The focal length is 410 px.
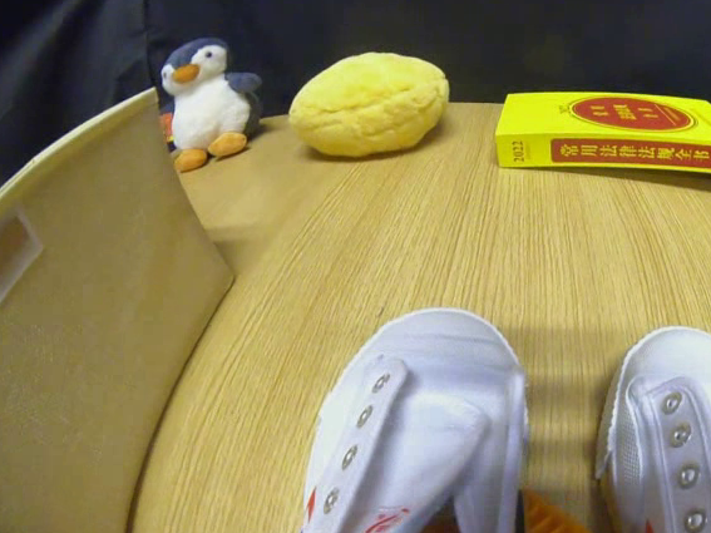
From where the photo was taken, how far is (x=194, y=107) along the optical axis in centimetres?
50.1

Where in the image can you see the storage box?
[58, 391]

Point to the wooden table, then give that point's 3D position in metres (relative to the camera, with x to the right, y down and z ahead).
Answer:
(559, 251), at (0.139, -0.015, 0.260)

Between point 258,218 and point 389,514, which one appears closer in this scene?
point 389,514

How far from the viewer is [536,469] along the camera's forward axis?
0.149 meters

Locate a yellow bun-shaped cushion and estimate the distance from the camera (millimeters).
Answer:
(368, 104), 377 millimeters

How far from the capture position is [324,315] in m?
0.265

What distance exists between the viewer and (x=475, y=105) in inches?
21.56

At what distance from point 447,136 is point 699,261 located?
0.319 meters

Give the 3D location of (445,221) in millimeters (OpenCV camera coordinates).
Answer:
(68, -41, 314)

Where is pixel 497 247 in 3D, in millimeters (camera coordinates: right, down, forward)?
(98, -17, 277)

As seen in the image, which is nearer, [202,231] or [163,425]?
[163,425]

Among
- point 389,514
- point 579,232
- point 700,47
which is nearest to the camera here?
point 389,514

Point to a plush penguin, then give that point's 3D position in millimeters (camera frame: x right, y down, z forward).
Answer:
(210, 102), at (-219, -258, 501)

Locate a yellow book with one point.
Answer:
(625, 132)

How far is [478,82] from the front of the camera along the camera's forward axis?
590 millimetres

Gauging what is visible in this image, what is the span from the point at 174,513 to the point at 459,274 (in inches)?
9.68

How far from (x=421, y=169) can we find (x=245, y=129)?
0.308 m

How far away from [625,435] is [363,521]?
0.105m

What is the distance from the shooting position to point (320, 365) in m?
0.233

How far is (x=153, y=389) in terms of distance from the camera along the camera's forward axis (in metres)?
0.222

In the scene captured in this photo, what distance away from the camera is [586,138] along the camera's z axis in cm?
31.6
